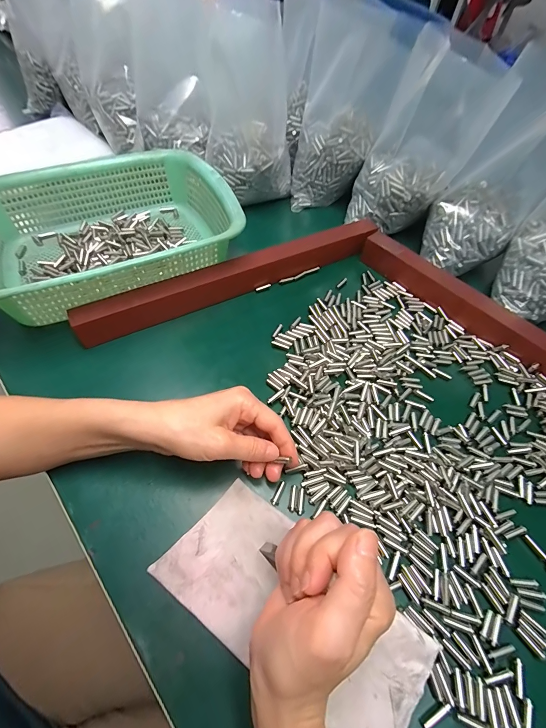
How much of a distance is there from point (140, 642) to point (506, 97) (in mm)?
573

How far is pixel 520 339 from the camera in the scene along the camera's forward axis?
1.192ft

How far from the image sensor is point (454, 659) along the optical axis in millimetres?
221

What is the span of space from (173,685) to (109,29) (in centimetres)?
82.7

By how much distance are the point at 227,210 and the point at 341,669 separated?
41.4 centimetres

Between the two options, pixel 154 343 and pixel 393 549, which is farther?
pixel 154 343

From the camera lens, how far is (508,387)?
0.351 meters

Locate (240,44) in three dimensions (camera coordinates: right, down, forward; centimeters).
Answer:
(-4.1, -40.6, 41.4)

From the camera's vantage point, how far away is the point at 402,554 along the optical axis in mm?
256

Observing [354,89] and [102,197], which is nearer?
[354,89]

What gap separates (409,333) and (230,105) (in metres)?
0.414

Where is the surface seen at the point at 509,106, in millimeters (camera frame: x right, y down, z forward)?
(239, -260, 330)

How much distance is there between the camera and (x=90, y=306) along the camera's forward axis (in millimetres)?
343

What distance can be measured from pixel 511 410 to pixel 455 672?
0.759 ft

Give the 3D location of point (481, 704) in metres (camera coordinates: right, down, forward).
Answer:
(0.133, 0.217, 0.208)

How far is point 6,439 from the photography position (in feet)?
0.806

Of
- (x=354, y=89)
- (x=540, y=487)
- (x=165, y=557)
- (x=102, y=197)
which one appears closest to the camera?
(x=165, y=557)

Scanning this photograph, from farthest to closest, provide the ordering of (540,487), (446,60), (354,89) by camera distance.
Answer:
1. (354,89)
2. (446,60)
3. (540,487)

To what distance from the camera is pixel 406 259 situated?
1.377 feet

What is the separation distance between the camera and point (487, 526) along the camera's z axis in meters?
0.270

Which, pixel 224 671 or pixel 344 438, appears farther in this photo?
pixel 344 438

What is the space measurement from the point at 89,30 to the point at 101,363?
22.67 inches

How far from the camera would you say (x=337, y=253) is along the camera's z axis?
450mm
